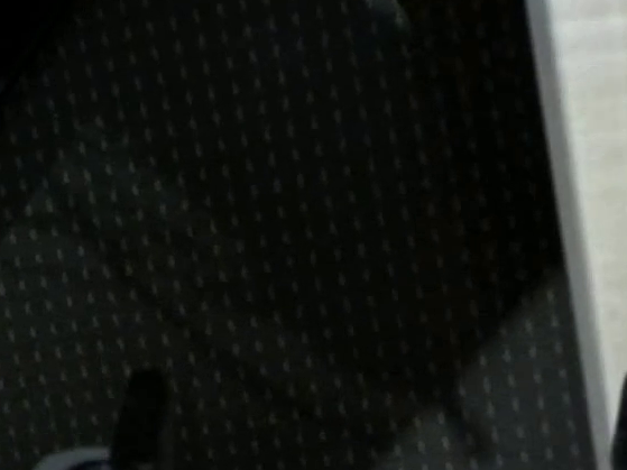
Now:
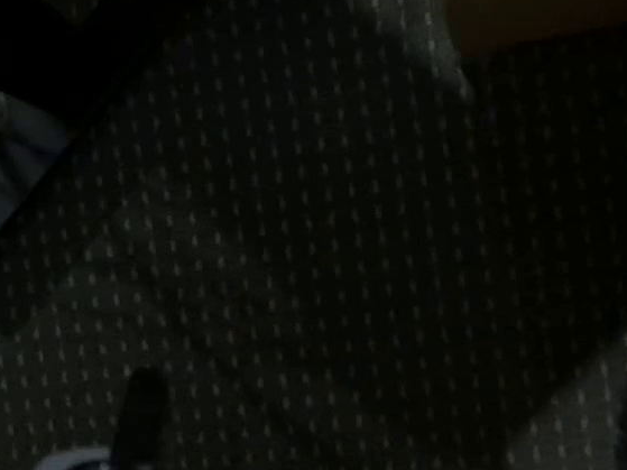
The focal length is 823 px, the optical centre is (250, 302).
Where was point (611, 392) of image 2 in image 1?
[560, 322]
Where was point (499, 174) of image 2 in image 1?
[438, 104]
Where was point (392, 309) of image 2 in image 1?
[337, 247]
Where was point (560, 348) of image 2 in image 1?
[506, 278]
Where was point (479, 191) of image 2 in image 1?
[418, 123]
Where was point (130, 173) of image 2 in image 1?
[65, 123]
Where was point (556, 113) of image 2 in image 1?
[493, 39]
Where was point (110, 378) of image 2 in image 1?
[58, 334]
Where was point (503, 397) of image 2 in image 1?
[451, 330]
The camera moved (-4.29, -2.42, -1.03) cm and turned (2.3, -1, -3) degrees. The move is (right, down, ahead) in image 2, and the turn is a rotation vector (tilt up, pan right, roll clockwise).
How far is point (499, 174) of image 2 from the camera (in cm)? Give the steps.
In image 1: (438, 104)
Lens distortion: small
Without the rotation = (438, 104) rotated by (-2.3, 1, 3) degrees = (461, 148)
Parallax in x = 461 - 499 = -38 px
Pixels from centre = 461 - 250 = 211 px
Depth = (focal length × move right - pixels from centre × move ahead) / parallax = (823 × (-4.29) - 211 × (-1.03)) / (-38) = (-3530.67 - (-217.33)) / (-38) = -3313.34 / (-38) = 87.2 cm
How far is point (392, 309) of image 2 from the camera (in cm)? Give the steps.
In image 1: (337, 247)
Lens distortion: small
Without the rotation = (337, 247) rotated by (-2.3, 1, 3) degrees = (353, 285)
Parallax in x = 353 - 392 = -39 px
Pixels from centre = 353 - 250 = 103 px
Depth = (focal length × move right - pixels from centre × move ahead) / parallax = (823 × (-4.29) - 103 × (-1.03)) / (-39) = (-3530.67 - (-106.09)) / (-39) = -3424.58 / (-39) = 87.8 cm
